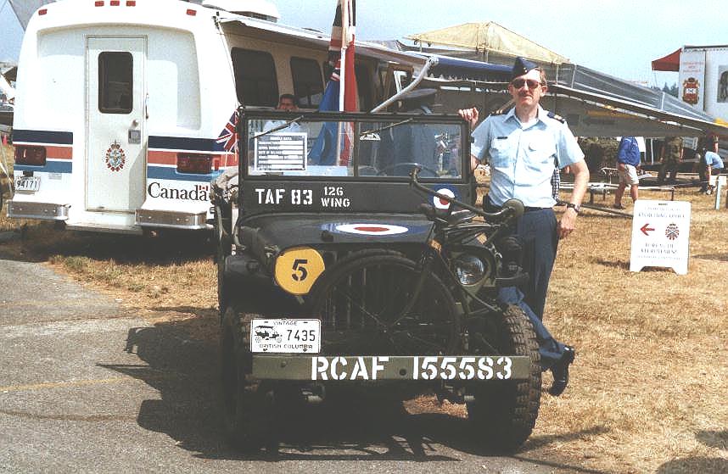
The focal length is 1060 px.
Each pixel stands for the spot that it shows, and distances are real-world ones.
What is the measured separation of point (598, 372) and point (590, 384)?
0.35 m

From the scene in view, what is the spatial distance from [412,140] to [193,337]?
252 centimetres

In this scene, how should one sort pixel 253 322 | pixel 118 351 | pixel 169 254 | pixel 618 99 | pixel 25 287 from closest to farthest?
1. pixel 253 322
2. pixel 118 351
3. pixel 25 287
4. pixel 169 254
5. pixel 618 99

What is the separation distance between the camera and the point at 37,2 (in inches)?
606

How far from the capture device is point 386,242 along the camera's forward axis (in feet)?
16.4

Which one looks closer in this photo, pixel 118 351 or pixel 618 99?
pixel 118 351

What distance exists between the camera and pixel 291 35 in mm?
11211

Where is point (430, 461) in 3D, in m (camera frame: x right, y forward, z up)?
(0.32, 5.08, -1.08)

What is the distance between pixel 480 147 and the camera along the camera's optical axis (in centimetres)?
617

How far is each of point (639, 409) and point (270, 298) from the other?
2369 mm

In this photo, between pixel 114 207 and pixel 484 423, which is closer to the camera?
pixel 484 423

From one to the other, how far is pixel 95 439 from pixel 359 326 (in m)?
1.45

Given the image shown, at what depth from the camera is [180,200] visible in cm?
1085

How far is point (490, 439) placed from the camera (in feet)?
17.5

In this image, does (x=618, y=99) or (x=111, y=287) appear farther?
(x=618, y=99)

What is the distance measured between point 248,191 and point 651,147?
30408 mm

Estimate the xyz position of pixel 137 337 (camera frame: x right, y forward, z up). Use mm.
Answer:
(-1669, 7793, -739)

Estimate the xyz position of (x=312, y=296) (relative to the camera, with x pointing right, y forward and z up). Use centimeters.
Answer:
(-24, 487, -27)

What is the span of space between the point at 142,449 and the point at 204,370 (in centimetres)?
173

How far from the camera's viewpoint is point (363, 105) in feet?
43.6

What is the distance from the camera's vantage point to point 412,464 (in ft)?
16.5

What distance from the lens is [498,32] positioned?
92.0 ft

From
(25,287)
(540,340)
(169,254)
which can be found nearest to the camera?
(540,340)
